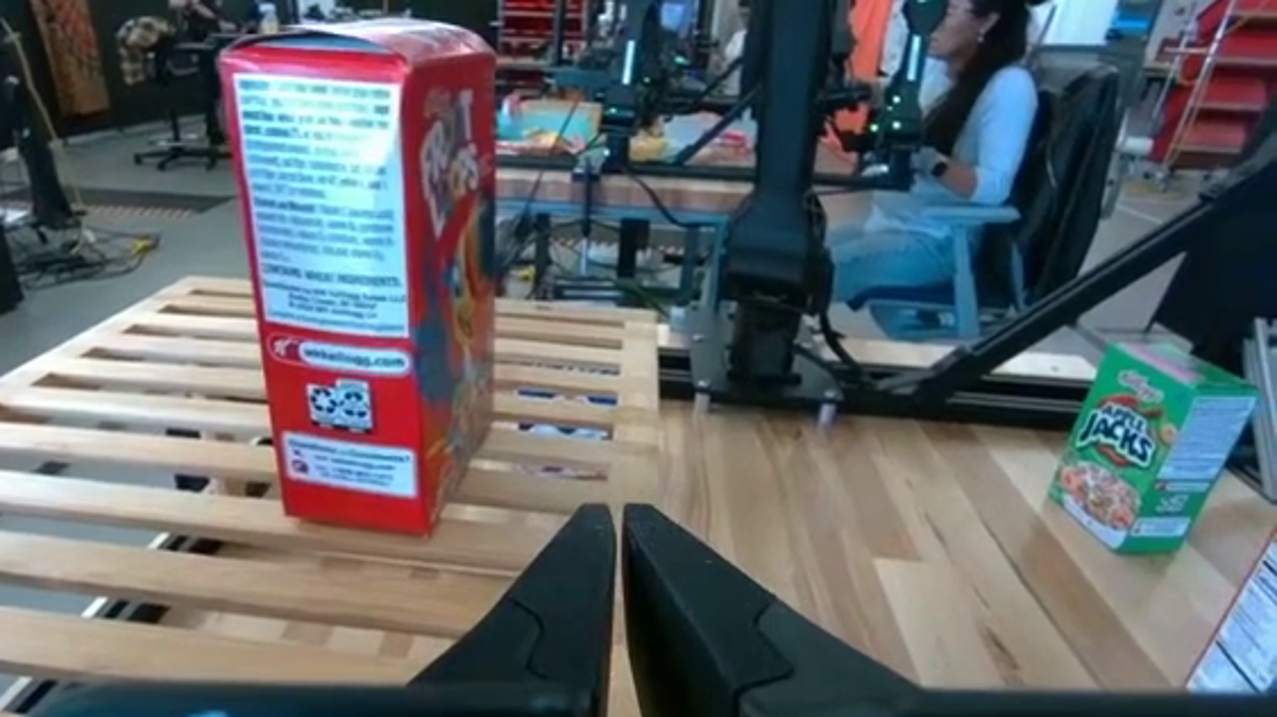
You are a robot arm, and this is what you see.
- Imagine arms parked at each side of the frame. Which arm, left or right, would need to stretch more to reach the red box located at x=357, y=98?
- right
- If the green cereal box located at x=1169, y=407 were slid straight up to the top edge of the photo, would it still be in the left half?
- no
